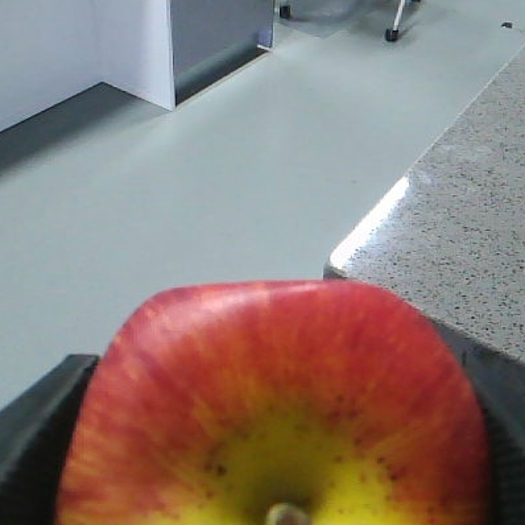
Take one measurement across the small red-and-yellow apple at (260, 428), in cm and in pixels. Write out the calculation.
Real size ≈ 5.6 cm
Edges: (75, 428), (483, 428)
Size in pixels = 483 − 75 = 408 px
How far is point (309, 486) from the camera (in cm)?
8.9
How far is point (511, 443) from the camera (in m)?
0.064
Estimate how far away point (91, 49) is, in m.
2.211
